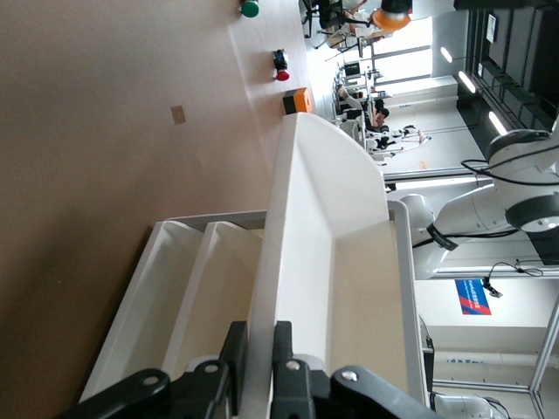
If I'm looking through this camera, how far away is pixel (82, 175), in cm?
Approximately 31 cm

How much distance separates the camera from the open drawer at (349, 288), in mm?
Approximately 352 mm

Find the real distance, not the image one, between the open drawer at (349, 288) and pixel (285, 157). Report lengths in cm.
Approximately 19 cm

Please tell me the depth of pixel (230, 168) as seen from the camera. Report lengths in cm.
Approximately 62 cm

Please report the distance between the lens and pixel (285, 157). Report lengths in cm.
Approximately 22 cm

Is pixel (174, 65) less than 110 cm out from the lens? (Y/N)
Y

